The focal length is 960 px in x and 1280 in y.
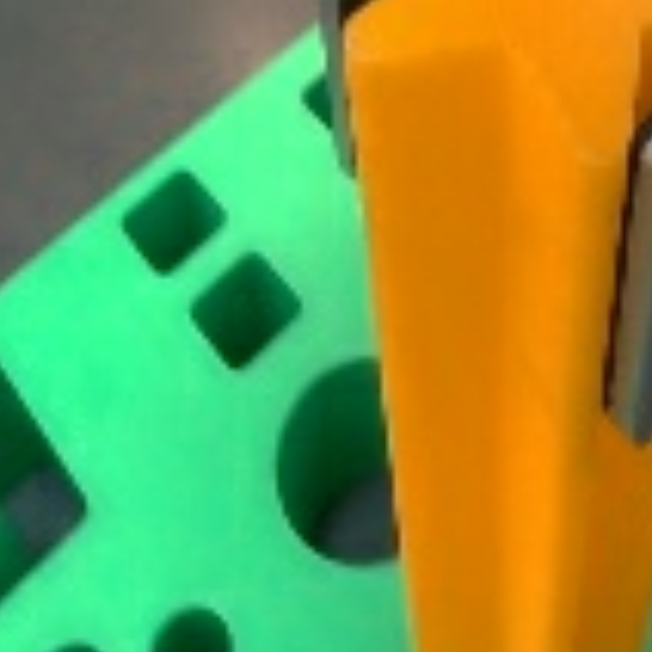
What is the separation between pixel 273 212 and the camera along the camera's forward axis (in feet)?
1.062

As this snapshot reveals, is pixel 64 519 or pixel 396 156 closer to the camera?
pixel 396 156

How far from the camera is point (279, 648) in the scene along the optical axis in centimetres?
25.2

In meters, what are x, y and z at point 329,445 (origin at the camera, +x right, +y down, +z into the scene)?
(0.002, 0.029, 0.310)

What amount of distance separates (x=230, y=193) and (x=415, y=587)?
167 mm

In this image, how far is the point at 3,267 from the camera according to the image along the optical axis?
39.8 centimetres

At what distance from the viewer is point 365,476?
325mm

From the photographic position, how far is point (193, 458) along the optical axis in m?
0.283

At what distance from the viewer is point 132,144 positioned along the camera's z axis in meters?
0.421

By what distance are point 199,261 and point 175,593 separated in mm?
88

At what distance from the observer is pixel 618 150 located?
105mm

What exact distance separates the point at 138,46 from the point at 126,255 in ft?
0.485

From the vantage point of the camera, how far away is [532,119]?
116 mm

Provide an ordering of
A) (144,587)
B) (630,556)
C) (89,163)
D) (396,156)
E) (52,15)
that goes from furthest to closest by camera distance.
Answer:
(52,15)
(89,163)
(144,587)
(630,556)
(396,156)

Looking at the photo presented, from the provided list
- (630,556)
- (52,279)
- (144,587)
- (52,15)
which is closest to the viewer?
(630,556)

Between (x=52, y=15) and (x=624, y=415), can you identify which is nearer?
(x=624, y=415)

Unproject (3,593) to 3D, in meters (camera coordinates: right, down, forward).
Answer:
(-0.094, 0.060, 0.292)

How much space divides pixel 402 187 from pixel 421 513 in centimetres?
5.7

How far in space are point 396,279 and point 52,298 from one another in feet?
0.667

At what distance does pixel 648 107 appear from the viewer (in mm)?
112

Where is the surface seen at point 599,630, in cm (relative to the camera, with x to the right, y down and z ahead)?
(5.5, 4.6, 18.6)

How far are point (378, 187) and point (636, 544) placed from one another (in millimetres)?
79

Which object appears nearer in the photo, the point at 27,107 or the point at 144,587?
the point at 144,587
